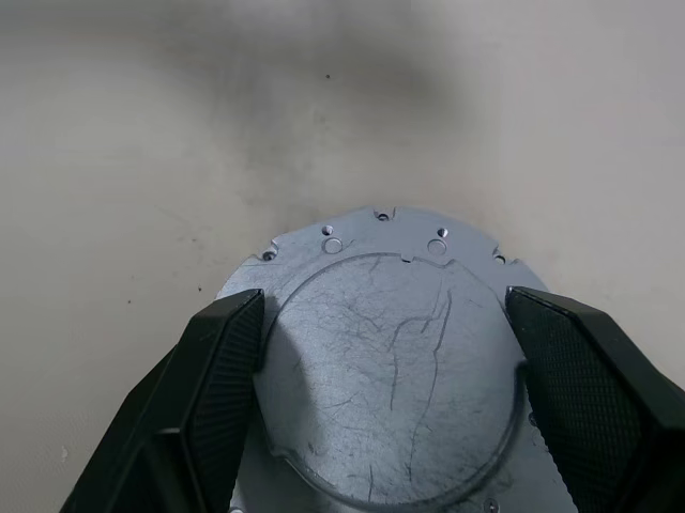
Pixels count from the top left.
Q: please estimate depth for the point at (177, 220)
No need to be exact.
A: 14 cm
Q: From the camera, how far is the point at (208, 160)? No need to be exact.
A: 15 cm
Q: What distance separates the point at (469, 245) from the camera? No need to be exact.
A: 11 cm
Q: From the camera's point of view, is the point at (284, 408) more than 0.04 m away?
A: yes
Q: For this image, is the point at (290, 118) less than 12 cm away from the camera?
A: no
